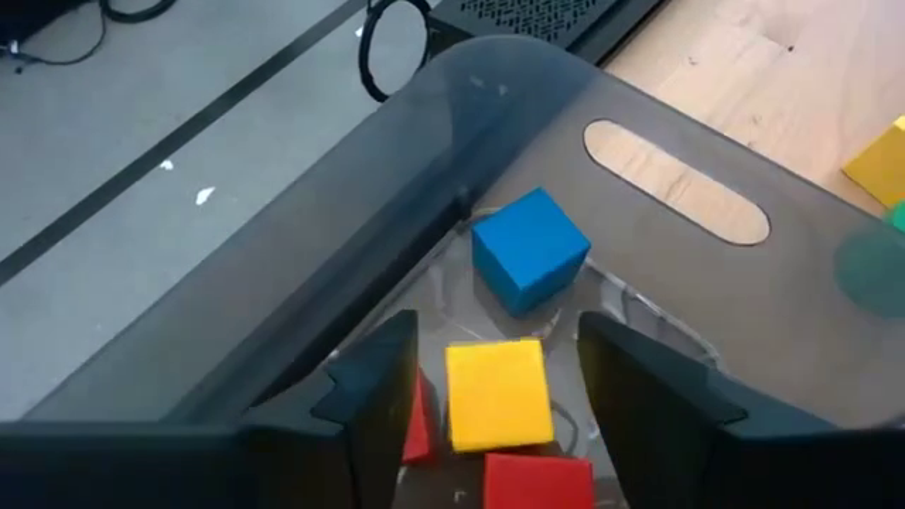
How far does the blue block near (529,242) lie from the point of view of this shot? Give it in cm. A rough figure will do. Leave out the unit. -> 16
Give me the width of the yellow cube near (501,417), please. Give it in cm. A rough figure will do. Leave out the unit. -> 3
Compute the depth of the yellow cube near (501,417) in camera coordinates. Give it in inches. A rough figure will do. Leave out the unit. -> 5
